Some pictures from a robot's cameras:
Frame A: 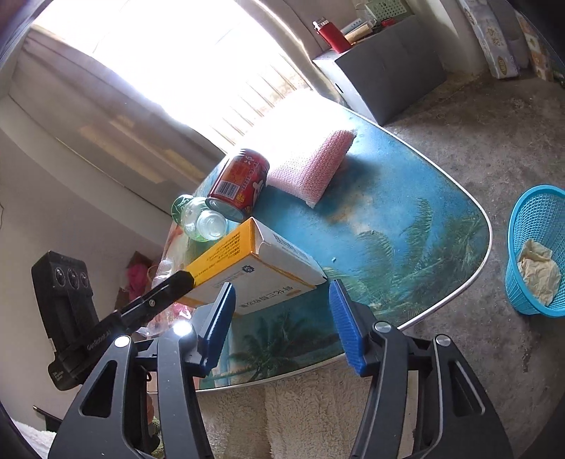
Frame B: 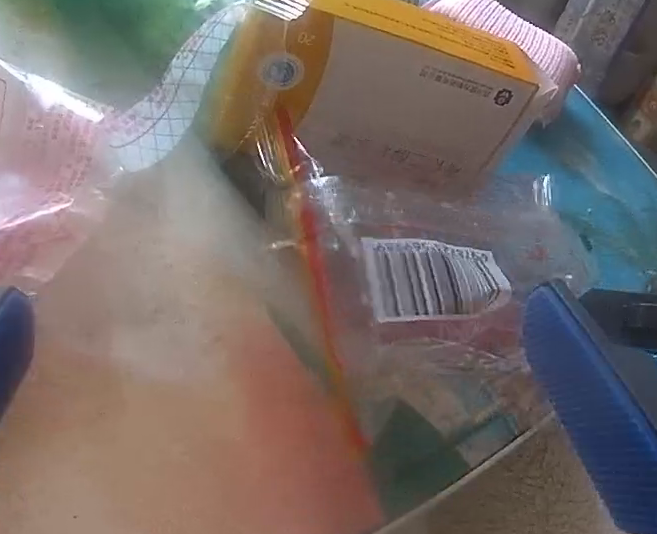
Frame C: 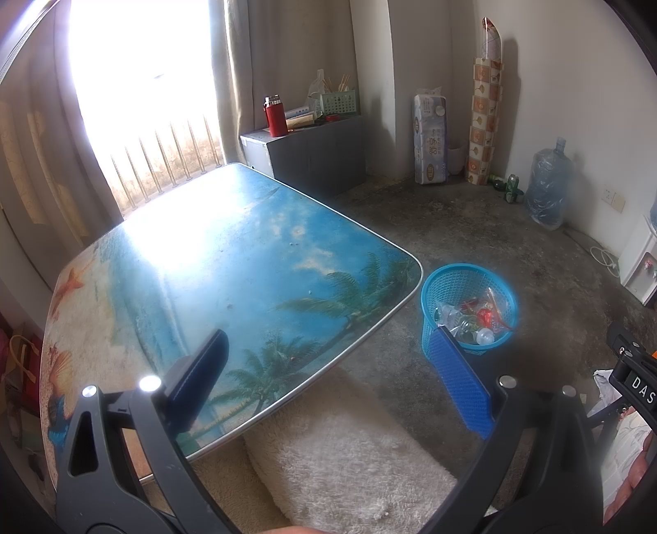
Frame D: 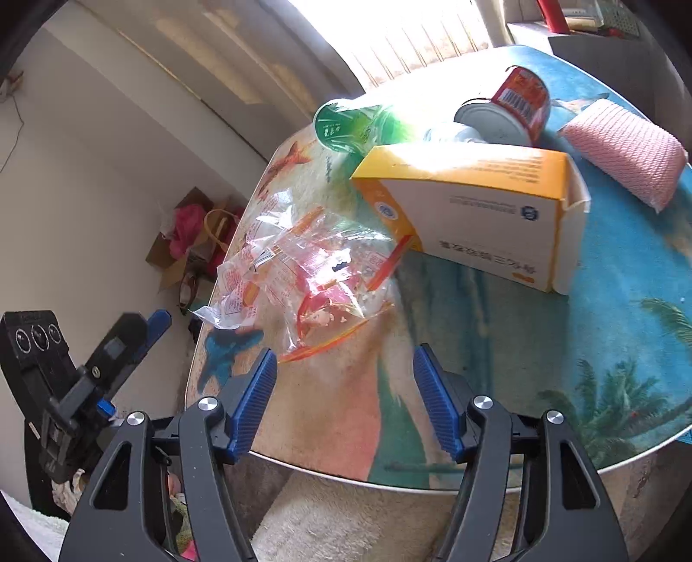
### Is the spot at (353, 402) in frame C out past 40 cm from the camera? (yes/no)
No

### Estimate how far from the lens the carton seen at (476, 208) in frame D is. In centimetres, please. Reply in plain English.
10.6 cm.

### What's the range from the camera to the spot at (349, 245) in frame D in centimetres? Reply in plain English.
Approximately 23.2 cm.

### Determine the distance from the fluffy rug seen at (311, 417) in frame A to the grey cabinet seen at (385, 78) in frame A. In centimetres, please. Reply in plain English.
~112.7 cm

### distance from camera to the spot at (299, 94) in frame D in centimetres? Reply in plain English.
94.8 cm from the camera.

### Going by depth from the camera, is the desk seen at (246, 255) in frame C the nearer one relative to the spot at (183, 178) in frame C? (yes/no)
Yes

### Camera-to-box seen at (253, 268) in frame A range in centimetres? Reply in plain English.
14.5 cm or so.

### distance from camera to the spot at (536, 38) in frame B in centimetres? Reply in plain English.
It's roughly 35.0 cm from the lens.

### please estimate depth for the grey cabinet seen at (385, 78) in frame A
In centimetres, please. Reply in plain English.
Roughly 71.2 cm from the viewpoint.

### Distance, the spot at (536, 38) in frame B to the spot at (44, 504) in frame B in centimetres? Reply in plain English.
Roughly 35.4 cm.

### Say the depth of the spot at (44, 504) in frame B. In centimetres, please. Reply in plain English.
The camera is 13.2 cm from the spot at (44, 504) in frame B.

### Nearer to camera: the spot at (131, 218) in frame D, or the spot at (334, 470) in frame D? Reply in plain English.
The nearer one is the spot at (334, 470) in frame D.

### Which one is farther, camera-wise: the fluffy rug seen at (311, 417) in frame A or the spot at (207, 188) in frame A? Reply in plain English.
It would be the spot at (207, 188) in frame A.

